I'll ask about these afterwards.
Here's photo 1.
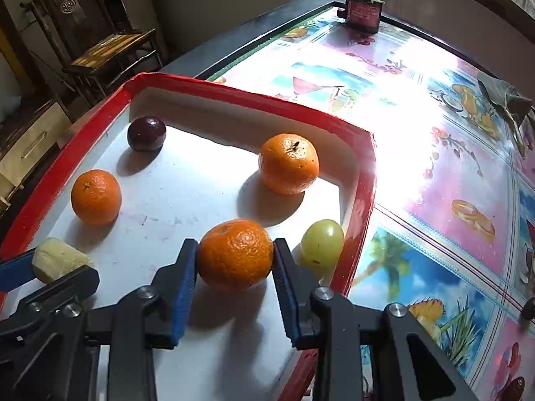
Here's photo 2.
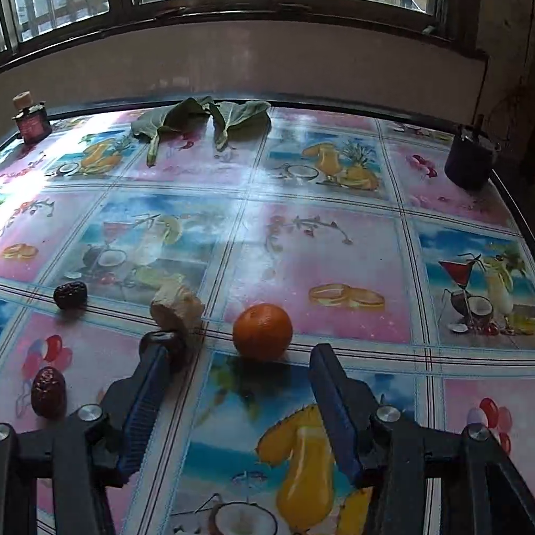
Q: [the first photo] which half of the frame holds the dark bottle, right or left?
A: Right
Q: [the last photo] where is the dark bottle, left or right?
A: Left
